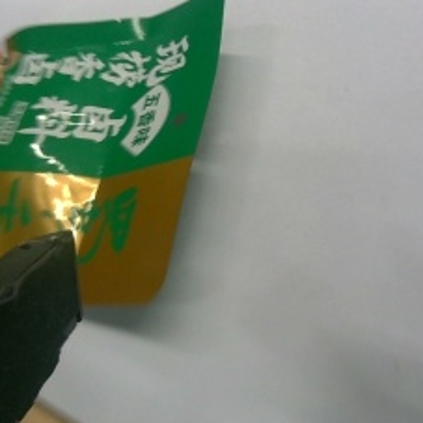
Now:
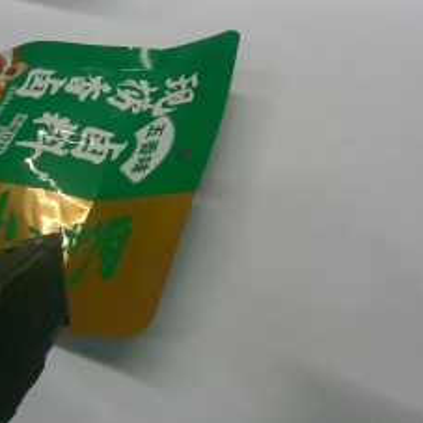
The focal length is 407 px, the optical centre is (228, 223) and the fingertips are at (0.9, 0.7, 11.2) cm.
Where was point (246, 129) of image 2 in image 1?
[243, 88]
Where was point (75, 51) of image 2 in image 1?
[65, 31]
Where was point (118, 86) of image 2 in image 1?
[110, 61]
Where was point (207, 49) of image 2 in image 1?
[195, 10]
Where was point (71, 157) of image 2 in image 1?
[74, 138]
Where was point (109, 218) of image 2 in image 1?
[115, 193]
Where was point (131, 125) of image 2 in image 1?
[127, 99]
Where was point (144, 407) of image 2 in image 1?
[163, 366]
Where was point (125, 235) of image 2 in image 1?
[132, 207]
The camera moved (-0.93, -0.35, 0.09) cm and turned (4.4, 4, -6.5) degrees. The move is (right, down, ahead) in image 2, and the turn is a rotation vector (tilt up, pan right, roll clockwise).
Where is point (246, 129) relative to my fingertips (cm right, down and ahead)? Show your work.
In image 1: (243, 88)
Lens distortion: small
Corrected for the turn = (243, 88) rotated by (-4.4, -4, 6.5) degrees = (228, 123)
Parallax in x = 228 - 246 = -18 px
Pixels from centre = 228 - 228 = 0 px
Depth = (focal length * move right - pixels from centre * move ahead) / parallax = (407 * (-0.93) - 0 * 0.09) / (-18) = (-378.51 - 0) / (-18) = -378.51 / (-18) = 21.0 cm
Right of the camera = (x - centre x) * depth / focal length = (246 - 228) * 21.0 / 407 = 0.9 cm
Down from the camera = (y - centre y) * depth / focal length = (129 - 223) * 21.0 / 407 = -4.9 cm
From the fingertips = (right, down, depth) - fingertips = (0.9, -4.9, 21.0) - (0.9, 0.7, 11.2) = (0.0, -5.6, 9.8) cm
Between the fingers? no
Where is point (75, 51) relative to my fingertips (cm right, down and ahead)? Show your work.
In image 1: (65, 31)
Lens distortion: small
Corrected for the turn = (65, 31) rotated by (-4.4, -4, 6.5) degrees = (59, 45)
Parallax in x = 59 - 75 = -16 px
Pixels from centre = 59 - 228 = -169 px
Depth = (focal length * move right - pixels from centre * move ahead) / parallax = (407 * (-0.93) - (-169) * 0.09) / (-16) = (-378.51 - (-15.21)) / (-16) = -363.3 / (-16) = 22.7 cm
Right of the camera = (x - centre x) * depth / focal length = (75 - 228) * 22.7 / 407 = -8.5 cm
Down from the camera = (y - centre y) * depth / focal length = (51 - 223) * 22.7 / 407 = -9.6 cm
From the fingertips = (right, down, depth) - fingertips = (-8.5, -9.6, 22.7) - (0.9, 0.7, 11.2) = (-9.4, -10.3, 11.5) cm
Between the fingers? no
